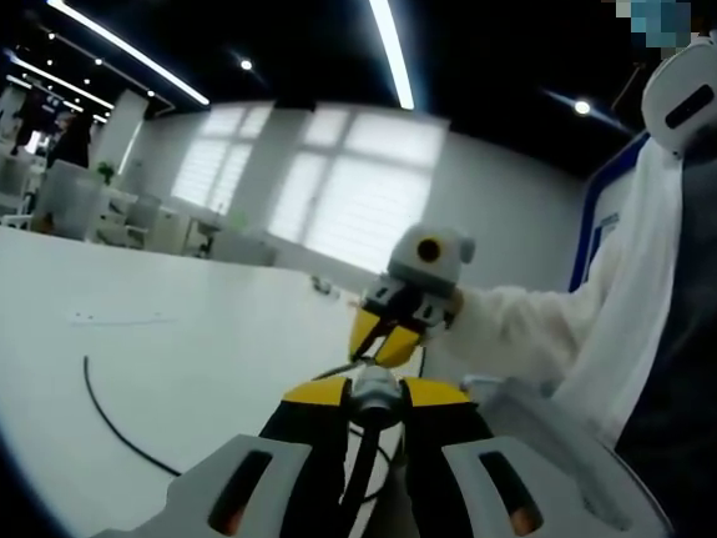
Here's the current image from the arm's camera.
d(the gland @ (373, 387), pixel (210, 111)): 4.56m
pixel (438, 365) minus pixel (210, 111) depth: -1.00m
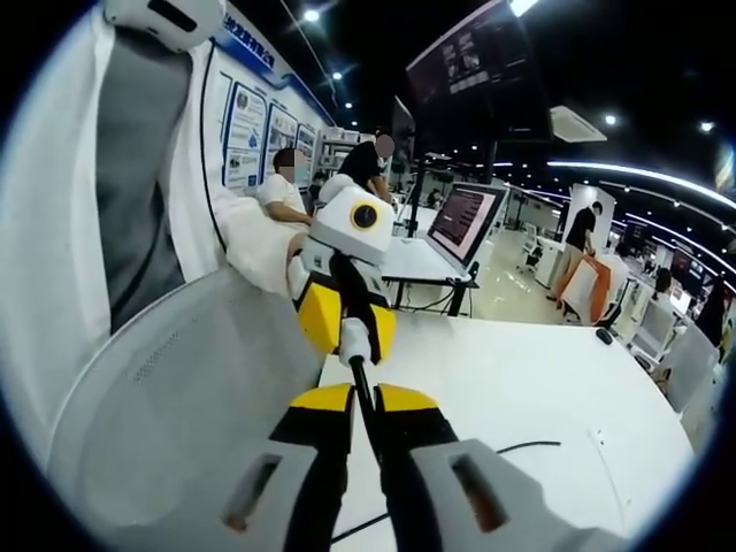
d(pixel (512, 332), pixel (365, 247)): 0.62m
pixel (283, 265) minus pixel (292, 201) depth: -1.29m
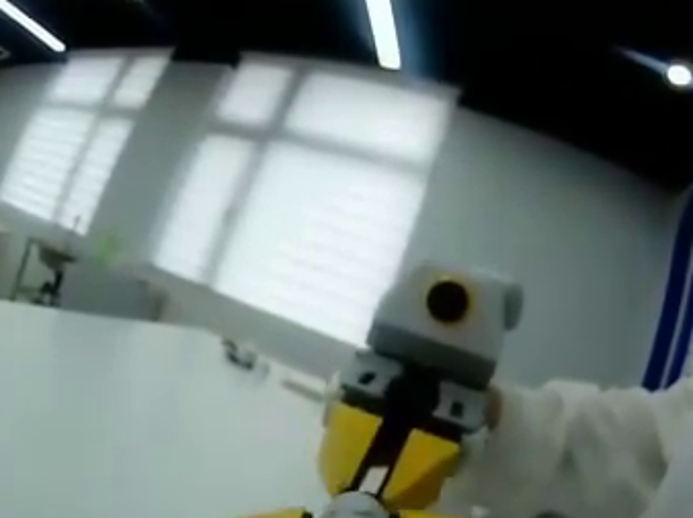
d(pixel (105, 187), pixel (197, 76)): 1.05m
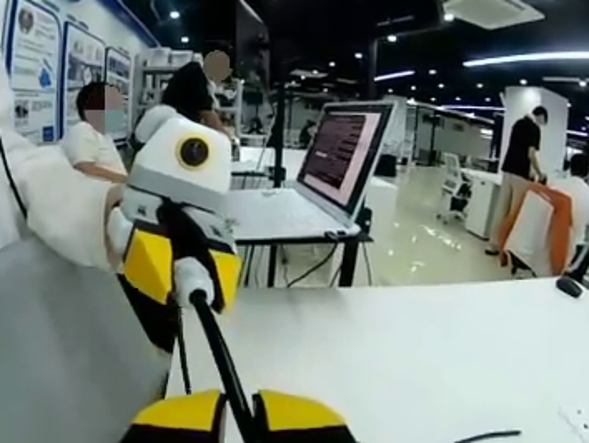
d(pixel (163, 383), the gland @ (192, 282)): 0.33m
